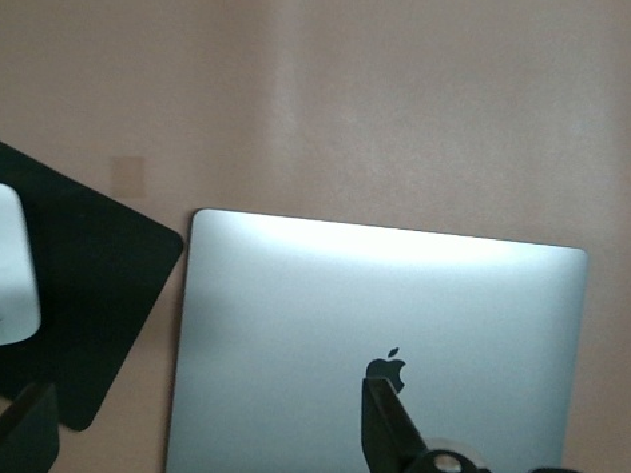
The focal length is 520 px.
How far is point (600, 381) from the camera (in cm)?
40.8
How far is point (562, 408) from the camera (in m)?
0.400
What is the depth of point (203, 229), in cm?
36.6
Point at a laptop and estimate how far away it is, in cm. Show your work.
Position in the image: (296, 301)
Endpoints: (179, 350), (570, 392)
Span in pixels = sqrt((570 - 179)**2 + (392 - 350)**2) = 393 px
Real span ~ 30.4 cm
Distance from the camera = focal length * real span / span in pixels = 520 * 30.4 / 393 = 40.2 cm
